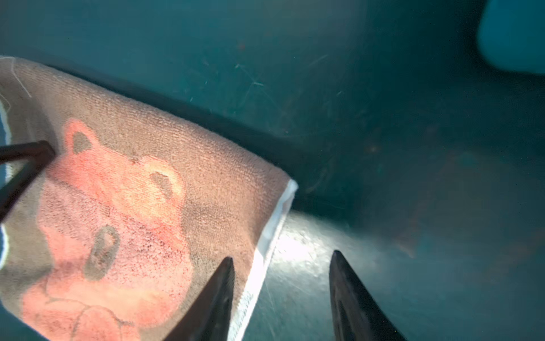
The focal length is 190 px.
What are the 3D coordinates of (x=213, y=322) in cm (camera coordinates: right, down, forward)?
(-2.1, 5.1, 6.5)

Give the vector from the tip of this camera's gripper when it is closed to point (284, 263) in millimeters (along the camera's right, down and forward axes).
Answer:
(8, 14, 32)

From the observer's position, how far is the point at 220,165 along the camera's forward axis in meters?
0.119

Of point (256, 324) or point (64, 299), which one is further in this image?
point (64, 299)

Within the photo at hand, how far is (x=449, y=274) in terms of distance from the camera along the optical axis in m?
0.104

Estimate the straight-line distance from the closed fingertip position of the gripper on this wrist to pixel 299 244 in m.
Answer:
0.033

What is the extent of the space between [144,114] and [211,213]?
3.06 inches

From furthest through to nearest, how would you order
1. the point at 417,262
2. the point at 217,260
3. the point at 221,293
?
the point at 217,260, the point at 417,262, the point at 221,293

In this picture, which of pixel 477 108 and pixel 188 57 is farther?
pixel 188 57

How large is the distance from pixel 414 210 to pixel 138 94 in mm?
185

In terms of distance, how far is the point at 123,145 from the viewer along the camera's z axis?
0.137 meters

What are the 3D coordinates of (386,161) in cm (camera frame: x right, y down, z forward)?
(6.1, 0.1, 10.3)

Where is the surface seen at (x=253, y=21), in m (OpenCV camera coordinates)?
(-0.012, -0.074, 0.109)

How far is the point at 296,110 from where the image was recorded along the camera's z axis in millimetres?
111

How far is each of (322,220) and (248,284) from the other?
6.2 cm

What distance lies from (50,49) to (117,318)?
0.206 metres

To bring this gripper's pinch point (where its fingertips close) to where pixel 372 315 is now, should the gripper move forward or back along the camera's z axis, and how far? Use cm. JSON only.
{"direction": "back", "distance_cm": 3.3}

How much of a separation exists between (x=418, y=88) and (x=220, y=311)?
0.420 ft

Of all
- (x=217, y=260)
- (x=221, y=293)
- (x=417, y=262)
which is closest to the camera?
(x=221, y=293)

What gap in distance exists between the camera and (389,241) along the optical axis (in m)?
0.109

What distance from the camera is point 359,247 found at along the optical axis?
11.3 centimetres

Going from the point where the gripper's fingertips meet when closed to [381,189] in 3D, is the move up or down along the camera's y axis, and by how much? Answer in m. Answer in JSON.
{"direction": "up", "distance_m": 0.035}

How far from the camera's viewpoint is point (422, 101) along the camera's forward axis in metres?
0.095

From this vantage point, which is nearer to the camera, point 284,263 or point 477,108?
point 477,108

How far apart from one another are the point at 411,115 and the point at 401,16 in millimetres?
45

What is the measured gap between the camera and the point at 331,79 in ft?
0.341

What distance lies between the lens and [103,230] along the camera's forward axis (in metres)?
0.153
